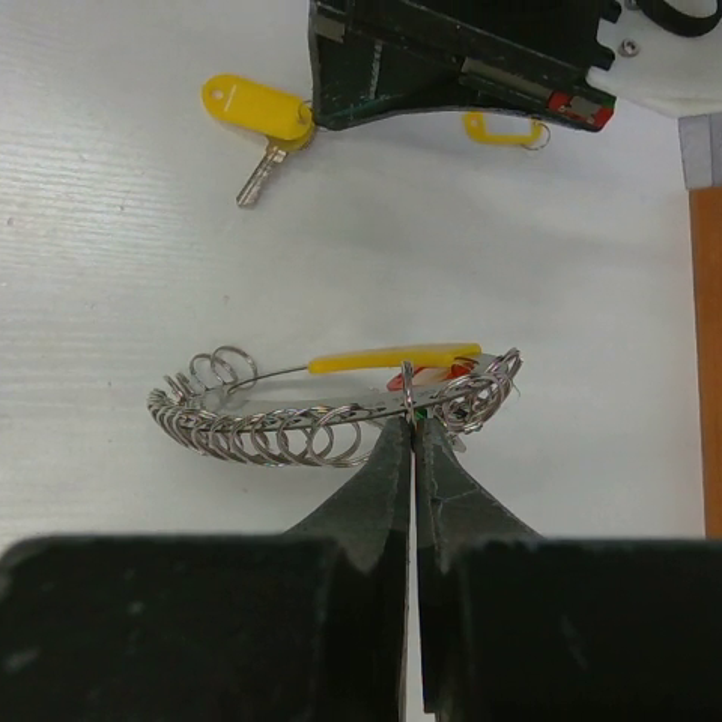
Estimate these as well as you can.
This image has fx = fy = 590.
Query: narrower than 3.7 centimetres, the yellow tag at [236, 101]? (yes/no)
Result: yes
